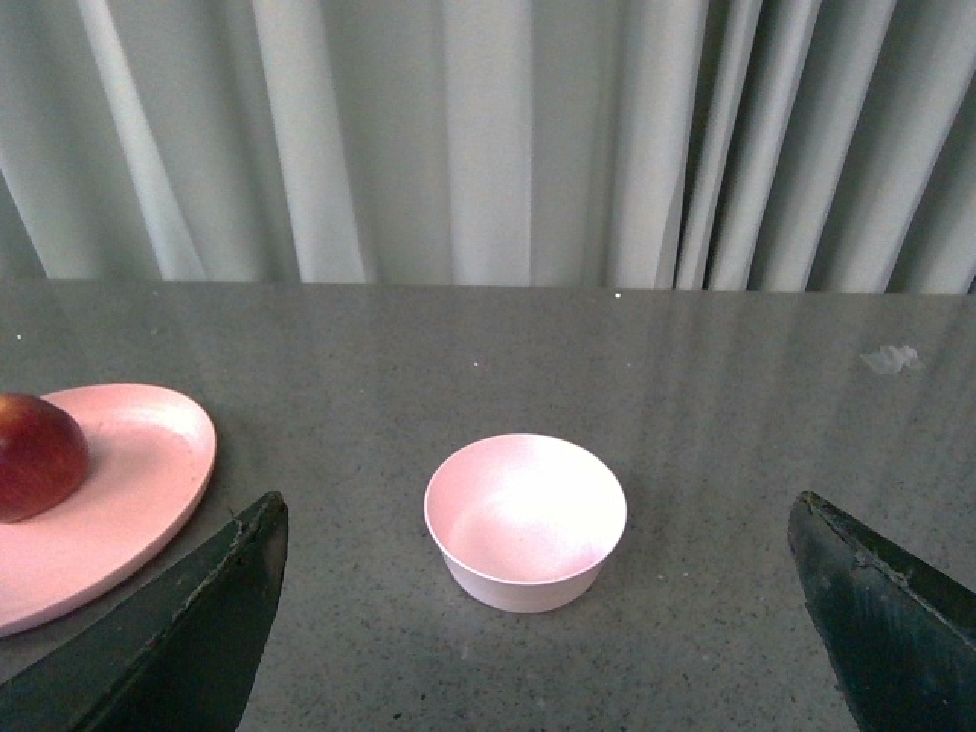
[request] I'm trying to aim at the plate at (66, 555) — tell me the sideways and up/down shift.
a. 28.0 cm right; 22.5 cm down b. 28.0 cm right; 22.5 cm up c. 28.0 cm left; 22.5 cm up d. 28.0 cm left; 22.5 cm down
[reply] d
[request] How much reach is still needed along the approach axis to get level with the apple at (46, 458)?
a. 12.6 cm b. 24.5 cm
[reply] b
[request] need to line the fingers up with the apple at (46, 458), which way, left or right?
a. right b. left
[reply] b
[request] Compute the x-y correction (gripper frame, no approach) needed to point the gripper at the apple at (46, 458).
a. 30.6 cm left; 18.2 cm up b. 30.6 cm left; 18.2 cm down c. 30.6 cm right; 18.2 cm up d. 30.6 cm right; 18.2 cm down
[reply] b
